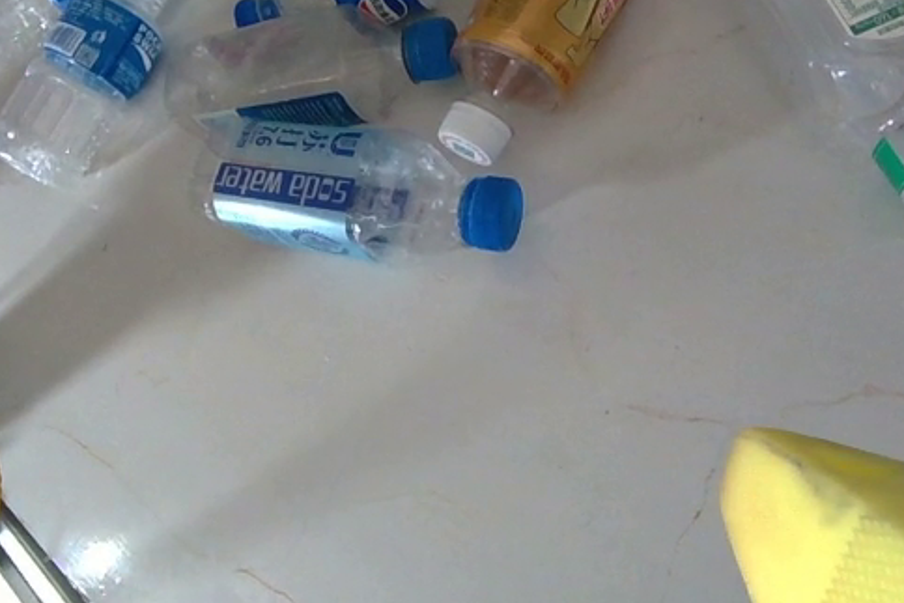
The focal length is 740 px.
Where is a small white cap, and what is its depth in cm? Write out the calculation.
Pixel: (475, 131)
Endpoints: (446, 119), (502, 148)
Size in the image = √((502 − 446)² + (148 − 119)²) = 63 px
Real size ≈ 2.9 cm
Depth = focal length × real size ÷ size in the image = 740 × 2.9 ÷ 63 = 34.1 cm
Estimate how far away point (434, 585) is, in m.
0.298
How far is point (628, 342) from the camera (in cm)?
30.2
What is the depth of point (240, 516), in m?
0.347
